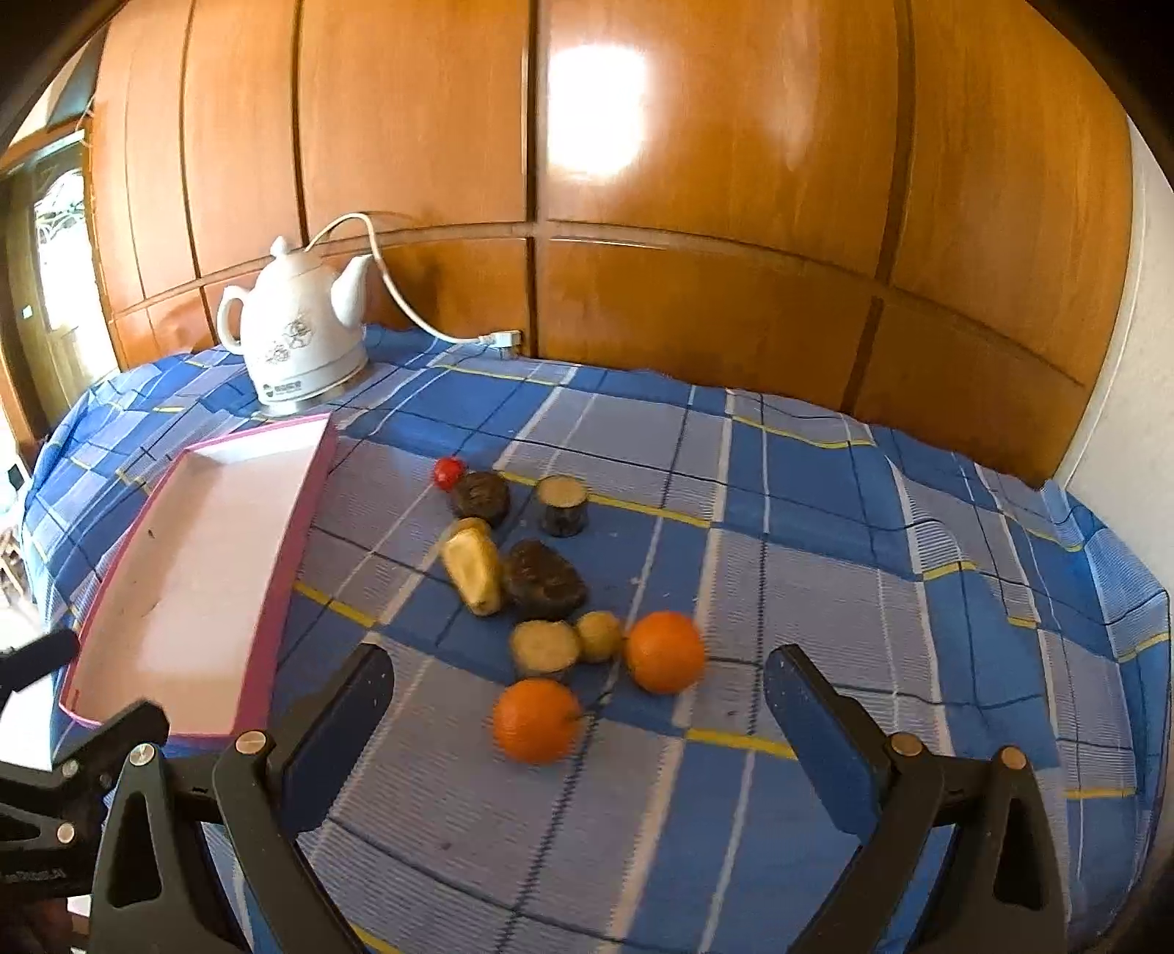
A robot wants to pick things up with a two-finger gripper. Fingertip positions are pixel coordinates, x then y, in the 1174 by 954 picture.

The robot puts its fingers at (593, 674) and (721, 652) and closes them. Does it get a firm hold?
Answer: Yes

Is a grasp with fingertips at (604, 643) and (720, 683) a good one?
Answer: Yes

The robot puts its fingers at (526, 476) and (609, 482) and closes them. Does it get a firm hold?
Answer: No

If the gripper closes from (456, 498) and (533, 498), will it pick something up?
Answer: No

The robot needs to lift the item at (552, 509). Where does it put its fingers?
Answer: [[523, 508], [603, 510]]

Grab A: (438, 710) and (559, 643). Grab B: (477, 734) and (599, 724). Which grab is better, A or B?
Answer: B

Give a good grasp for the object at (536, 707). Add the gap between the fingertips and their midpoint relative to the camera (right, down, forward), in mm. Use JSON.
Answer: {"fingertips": [[473, 737], [603, 724]], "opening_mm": 60, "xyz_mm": [-18, 100, 187]}

